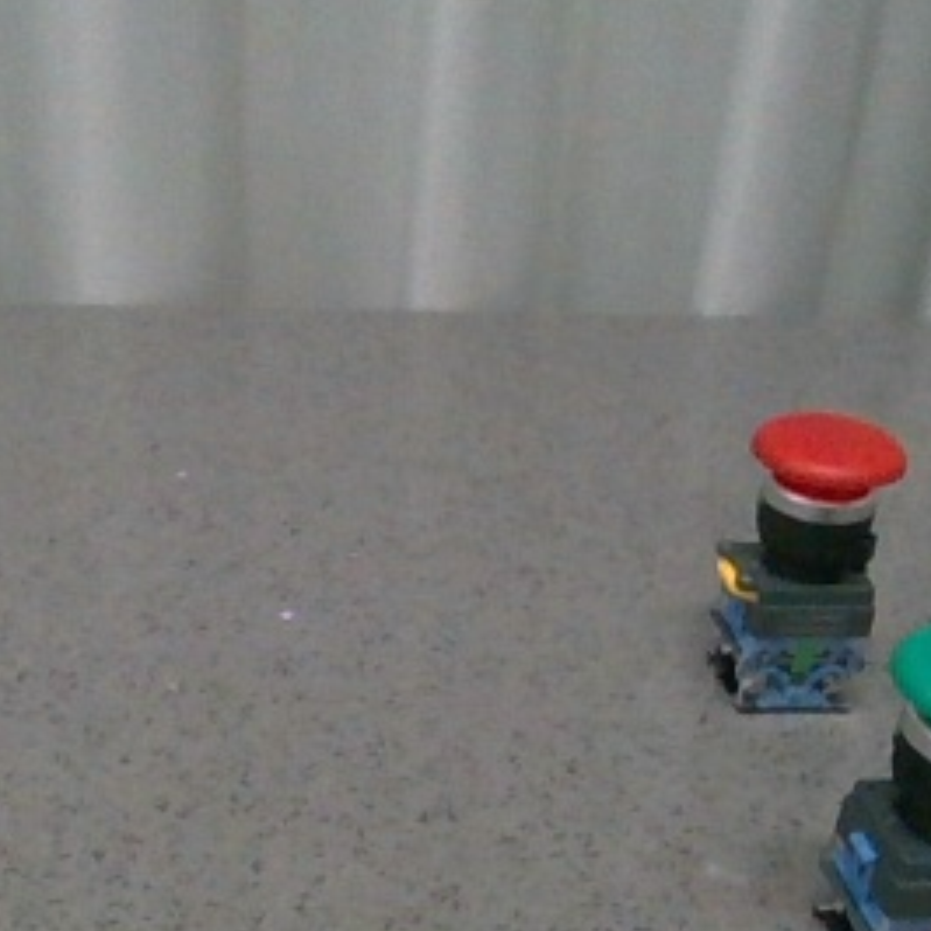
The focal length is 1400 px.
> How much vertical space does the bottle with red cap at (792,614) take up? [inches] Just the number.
3.1
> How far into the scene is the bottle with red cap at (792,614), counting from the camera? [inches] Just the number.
14.8
